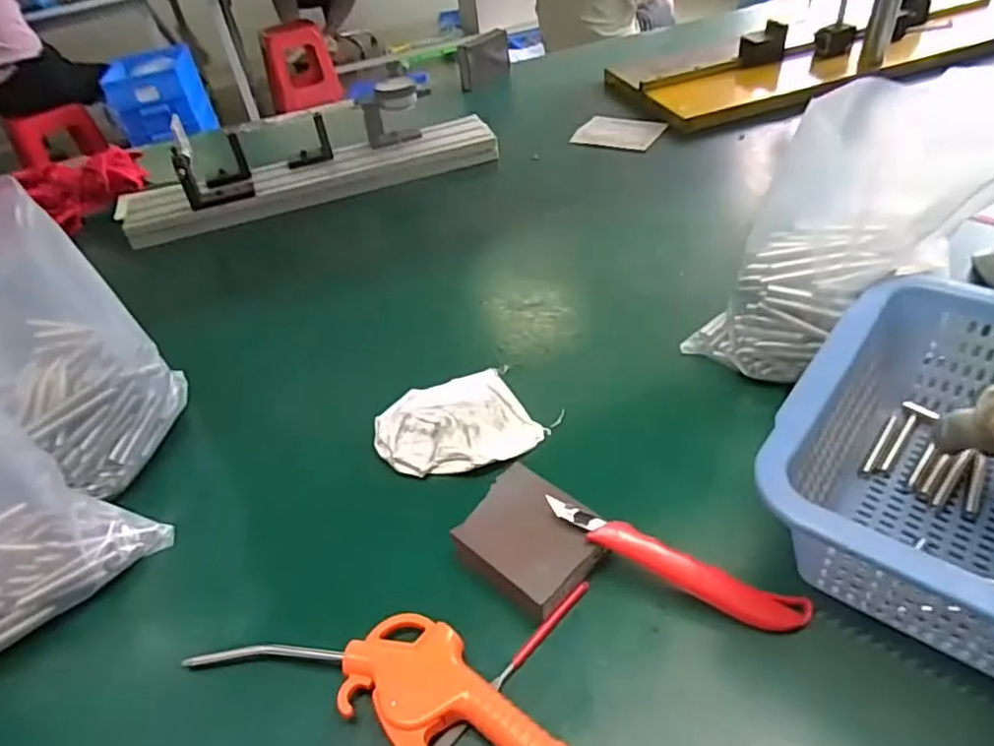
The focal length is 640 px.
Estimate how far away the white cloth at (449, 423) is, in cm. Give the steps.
Opposite edges: (375, 450), (526, 410)
Physical size ≈ 11.8 cm
Apparent size = √((526 - 375)² + (450 - 410)²) = 156 px
Depth = focal length × physical size / apparent size = 640 × 11.8 / 156 = 48.4 cm
